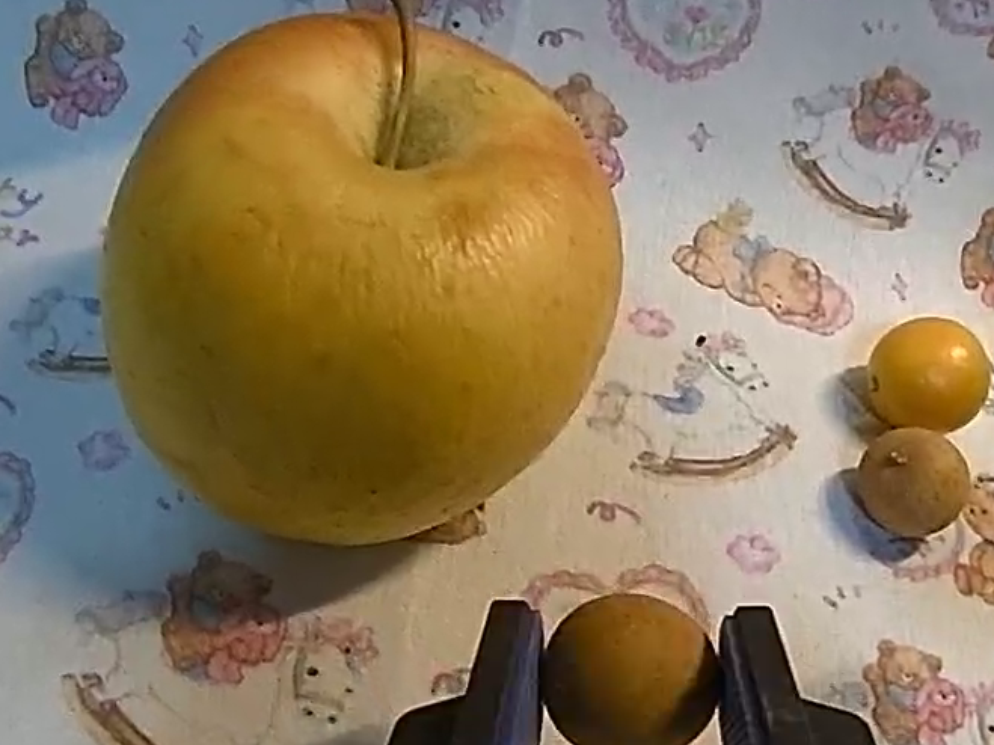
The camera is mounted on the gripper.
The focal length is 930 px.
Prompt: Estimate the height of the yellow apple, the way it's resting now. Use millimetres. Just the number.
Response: 74

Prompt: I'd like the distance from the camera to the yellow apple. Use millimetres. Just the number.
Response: 116

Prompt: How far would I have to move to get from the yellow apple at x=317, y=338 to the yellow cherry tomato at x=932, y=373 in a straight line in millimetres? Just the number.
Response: 140

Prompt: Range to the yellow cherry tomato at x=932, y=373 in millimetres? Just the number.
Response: 203

